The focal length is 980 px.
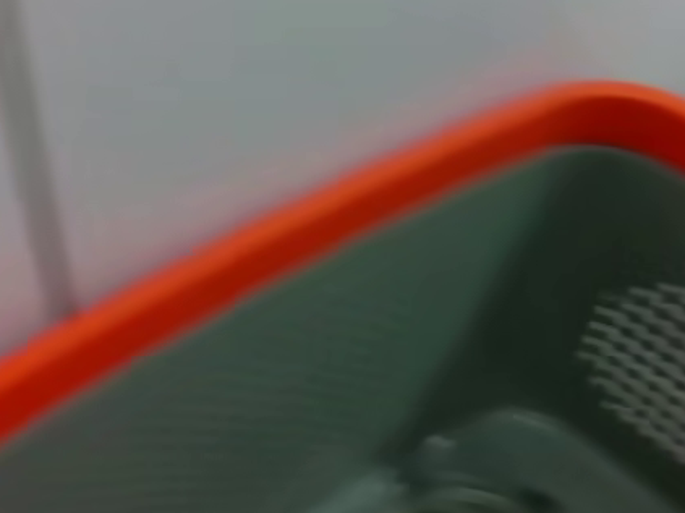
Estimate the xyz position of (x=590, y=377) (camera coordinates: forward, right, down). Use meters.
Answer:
(0.451, 0.112, 0.055)

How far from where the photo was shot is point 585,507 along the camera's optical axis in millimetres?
454

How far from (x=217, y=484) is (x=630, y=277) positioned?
0.607 ft

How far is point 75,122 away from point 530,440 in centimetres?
29.7

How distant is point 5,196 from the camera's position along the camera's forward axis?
26.0 cm

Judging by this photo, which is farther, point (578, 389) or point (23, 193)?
point (578, 389)

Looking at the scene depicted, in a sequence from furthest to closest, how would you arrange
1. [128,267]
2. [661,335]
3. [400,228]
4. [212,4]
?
[661,335], [400,228], [128,267], [212,4]

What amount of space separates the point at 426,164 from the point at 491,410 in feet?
0.602

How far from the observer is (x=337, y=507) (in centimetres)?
44.8

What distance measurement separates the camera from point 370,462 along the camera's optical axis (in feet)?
1.501

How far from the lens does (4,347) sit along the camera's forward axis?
0.294m

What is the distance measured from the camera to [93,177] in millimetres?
274

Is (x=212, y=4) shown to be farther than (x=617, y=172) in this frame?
No

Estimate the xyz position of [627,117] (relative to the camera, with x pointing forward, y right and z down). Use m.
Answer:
(0.369, 0.106, -0.052)

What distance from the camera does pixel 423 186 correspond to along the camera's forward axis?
0.347 m

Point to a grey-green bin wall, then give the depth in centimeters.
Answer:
[308,390], 38.5 centimeters

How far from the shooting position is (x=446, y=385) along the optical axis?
0.457 metres

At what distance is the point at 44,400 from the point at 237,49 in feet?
0.383
